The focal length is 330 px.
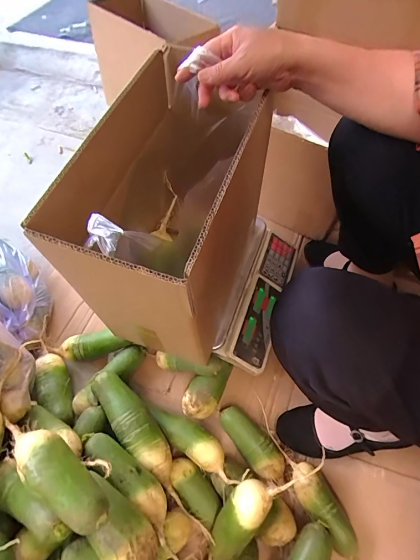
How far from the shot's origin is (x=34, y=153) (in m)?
1.080

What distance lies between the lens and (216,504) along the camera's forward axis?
0.548 meters

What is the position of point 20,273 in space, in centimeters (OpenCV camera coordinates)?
(-42.4, -1.4, 73.1)

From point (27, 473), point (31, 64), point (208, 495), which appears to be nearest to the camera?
point (27, 473)

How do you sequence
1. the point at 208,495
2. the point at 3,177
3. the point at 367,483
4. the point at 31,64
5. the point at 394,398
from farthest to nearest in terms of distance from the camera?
the point at 31,64 > the point at 3,177 > the point at 367,483 > the point at 208,495 > the point at 394,398

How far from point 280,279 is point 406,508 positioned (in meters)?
0.486

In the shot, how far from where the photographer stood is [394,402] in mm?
296

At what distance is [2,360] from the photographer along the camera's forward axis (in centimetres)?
53.9

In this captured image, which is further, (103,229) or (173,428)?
(173,428)

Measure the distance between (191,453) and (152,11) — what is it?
6.383 ft

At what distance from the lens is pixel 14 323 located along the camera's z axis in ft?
2.205

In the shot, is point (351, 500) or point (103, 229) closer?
point (103, 229)

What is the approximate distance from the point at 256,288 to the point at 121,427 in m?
0.371

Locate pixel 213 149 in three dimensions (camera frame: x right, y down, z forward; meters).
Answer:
(0.006, -0.237, 0.593)

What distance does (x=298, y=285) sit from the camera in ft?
1.142

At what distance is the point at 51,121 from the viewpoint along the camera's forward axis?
125.4 cm

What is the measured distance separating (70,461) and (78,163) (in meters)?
0.374

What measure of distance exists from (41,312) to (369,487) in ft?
2.484

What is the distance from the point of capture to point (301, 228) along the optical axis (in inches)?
32.60

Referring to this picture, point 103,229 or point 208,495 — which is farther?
point 208,495

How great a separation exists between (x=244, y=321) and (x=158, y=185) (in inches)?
12.34

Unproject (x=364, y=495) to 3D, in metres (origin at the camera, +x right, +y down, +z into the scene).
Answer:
(0.289, 0.402, 0.608)

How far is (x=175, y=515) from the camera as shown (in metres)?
0.496
